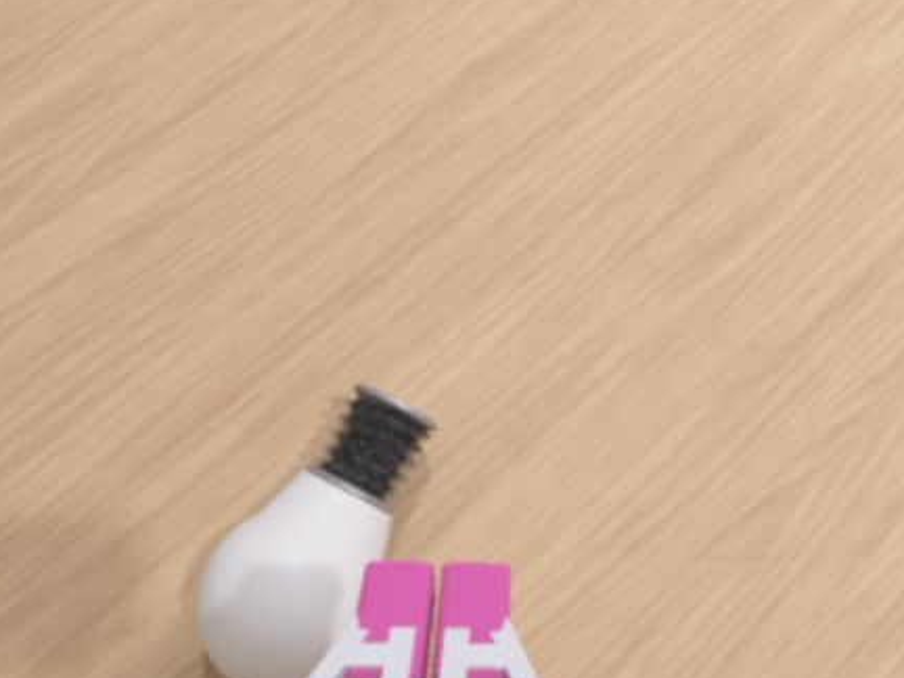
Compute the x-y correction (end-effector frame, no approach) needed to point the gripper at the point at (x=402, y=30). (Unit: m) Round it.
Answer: Correction is 0.03 m left and 0.01 m up.
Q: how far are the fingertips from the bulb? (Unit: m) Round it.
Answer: Roughly 0.10 m.
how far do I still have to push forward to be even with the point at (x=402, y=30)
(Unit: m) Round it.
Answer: Roughly 0.22 m.
